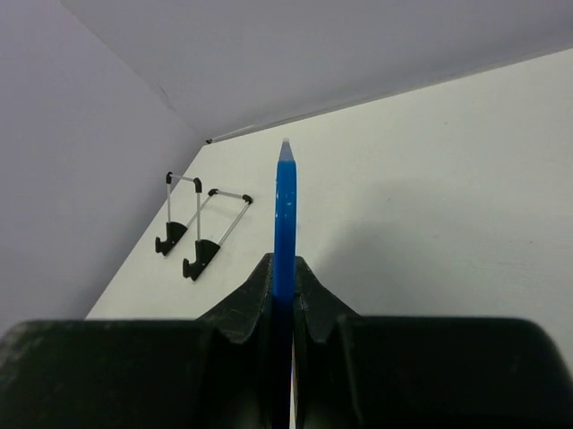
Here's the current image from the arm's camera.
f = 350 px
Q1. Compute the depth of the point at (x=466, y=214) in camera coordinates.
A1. Somewhere near 14.0 in.

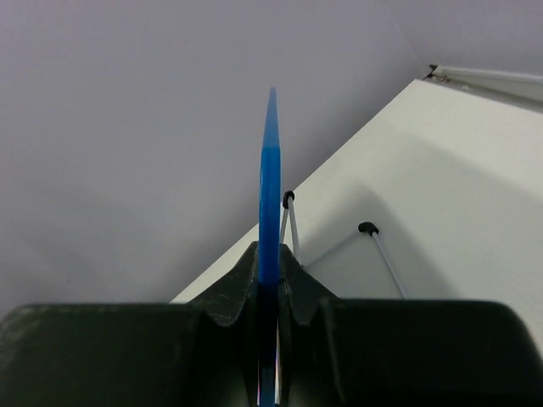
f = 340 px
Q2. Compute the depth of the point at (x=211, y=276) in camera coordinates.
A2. Somewhere near 22.7 in.

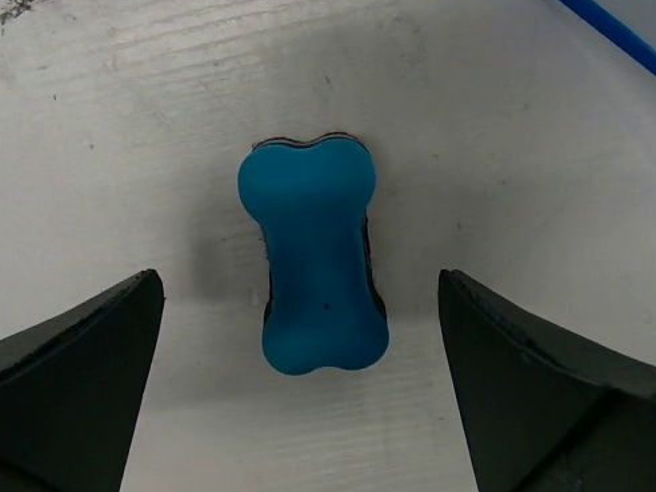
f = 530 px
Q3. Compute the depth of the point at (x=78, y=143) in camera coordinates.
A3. Somewhere near 6.7 in.

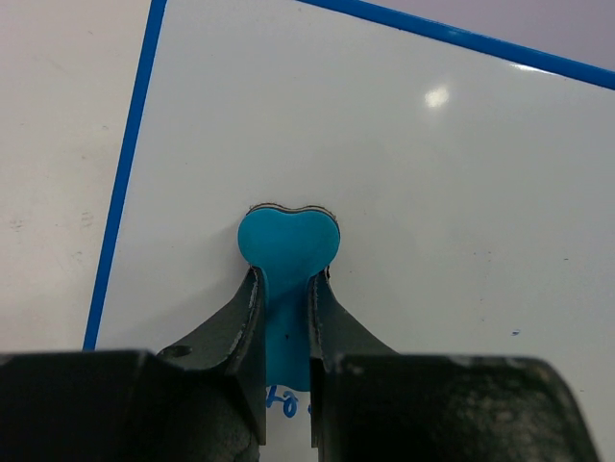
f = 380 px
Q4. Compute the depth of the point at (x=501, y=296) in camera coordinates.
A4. Somewhere near 7.0 in.

